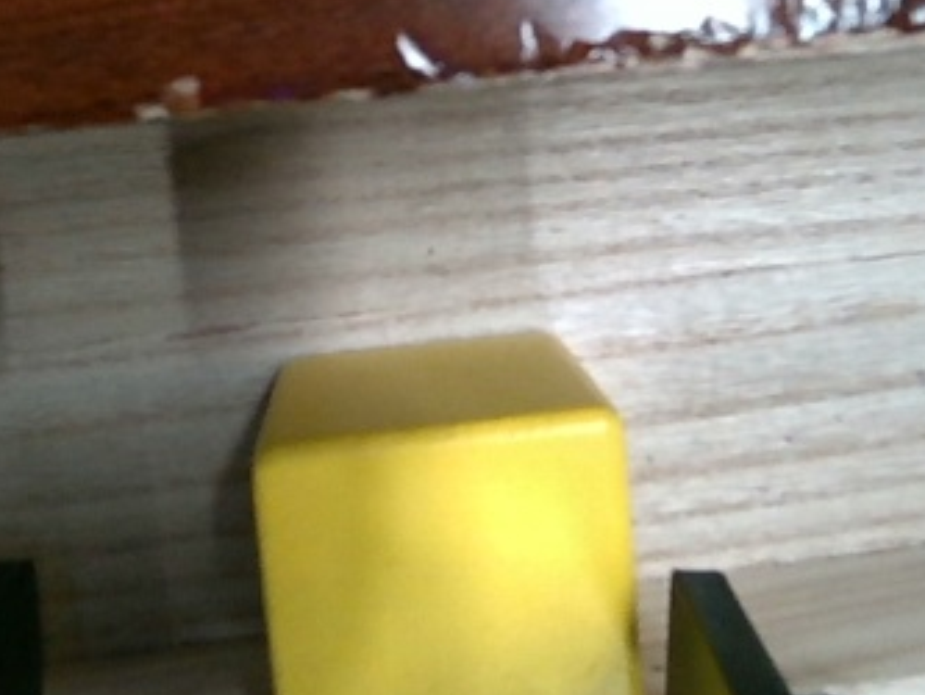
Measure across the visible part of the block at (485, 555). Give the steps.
Physical size ≈ 5.0 cm
Opposite edges: (262, 580), (632, 540)
Size in the image = √((632 − 262)² + (580 − 540)²) = 372 px
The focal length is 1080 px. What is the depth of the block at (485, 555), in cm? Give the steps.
Distance from the camera = focal length × physical size ÷ size in the image = 1080 × 5.0 ÷ 372 = 14.5 cm
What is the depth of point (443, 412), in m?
0.148
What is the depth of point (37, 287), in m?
0.181
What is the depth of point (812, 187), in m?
0.189
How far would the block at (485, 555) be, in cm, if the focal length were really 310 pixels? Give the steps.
Distance from the camera = focal length × physical size ÷ size in the image = 310 × 5.0 ÷ 372 = 4.2 cm
